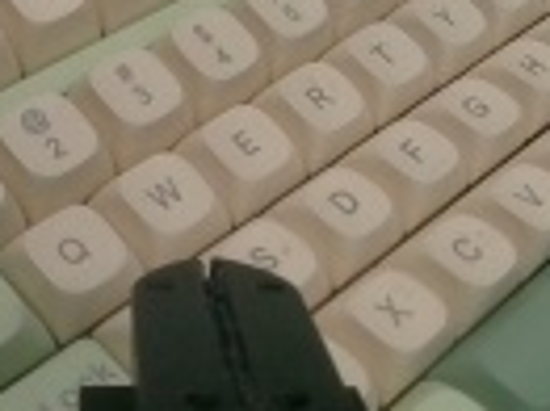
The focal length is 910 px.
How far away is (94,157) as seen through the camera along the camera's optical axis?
0.147m

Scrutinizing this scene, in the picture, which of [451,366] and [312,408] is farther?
[451,366]

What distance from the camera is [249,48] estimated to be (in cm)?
16.9

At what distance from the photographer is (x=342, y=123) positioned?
0.551 ft

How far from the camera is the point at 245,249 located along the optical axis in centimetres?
14.7

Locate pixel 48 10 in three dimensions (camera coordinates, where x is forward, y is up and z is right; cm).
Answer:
(16.0, 3.4, -4.0)

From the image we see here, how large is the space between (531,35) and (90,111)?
9.5 centimetres

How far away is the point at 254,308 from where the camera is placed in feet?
0.307

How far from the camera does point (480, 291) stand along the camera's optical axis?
15.2cm

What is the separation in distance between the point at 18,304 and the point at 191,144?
4.4cm

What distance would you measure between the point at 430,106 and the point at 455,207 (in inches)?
0.84

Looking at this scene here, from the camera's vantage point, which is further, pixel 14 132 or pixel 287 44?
pixel 287 44

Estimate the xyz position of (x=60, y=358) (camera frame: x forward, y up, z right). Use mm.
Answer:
(127, -22, -31)

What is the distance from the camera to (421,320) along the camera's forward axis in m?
0.146

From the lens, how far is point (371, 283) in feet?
0.487

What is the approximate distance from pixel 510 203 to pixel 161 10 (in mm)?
73

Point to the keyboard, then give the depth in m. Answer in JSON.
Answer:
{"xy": [392, 98], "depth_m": 0.177}

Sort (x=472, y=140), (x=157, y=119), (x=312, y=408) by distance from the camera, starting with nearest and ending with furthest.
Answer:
(x=312, y=408) → (x=157, y=119) → (x=472, y=140)
